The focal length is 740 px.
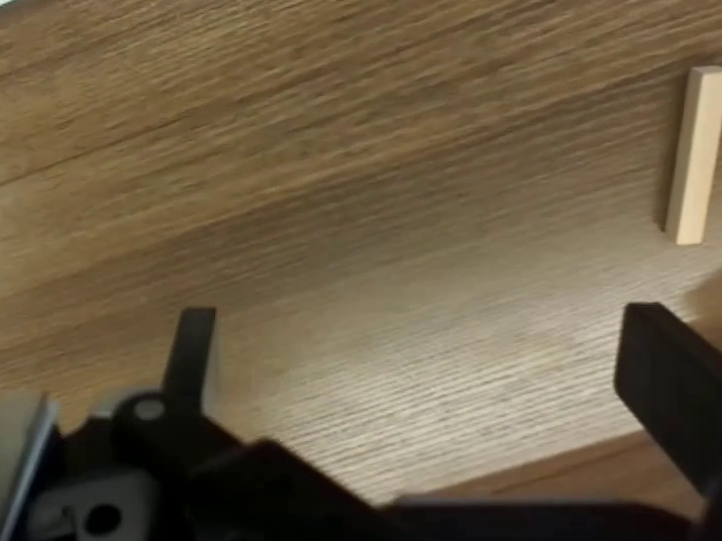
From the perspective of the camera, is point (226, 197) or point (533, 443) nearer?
point (226, 197)

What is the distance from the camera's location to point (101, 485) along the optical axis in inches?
4.00

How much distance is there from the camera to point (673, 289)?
332 millimetres

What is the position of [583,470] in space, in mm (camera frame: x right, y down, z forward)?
(109, 99, 380)

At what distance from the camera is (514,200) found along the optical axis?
12.01 inches

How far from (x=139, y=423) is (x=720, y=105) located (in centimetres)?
25.6

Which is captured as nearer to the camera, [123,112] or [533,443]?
[123,112]

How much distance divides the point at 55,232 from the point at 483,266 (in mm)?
179

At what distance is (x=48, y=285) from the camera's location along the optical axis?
0.999ft

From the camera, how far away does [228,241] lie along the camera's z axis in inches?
11.92

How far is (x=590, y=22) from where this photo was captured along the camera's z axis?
27.4cm

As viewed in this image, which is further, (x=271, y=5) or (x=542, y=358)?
(x=542, y=358)

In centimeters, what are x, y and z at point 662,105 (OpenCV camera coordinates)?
(11.4, -6.3, 29.2)

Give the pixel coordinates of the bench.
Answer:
(254,136)

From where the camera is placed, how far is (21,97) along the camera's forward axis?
26.6 cm

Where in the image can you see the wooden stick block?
(699, 154)

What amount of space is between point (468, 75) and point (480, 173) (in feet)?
0.13

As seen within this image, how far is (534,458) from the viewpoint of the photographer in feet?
1.23

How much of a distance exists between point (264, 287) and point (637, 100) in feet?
0.54
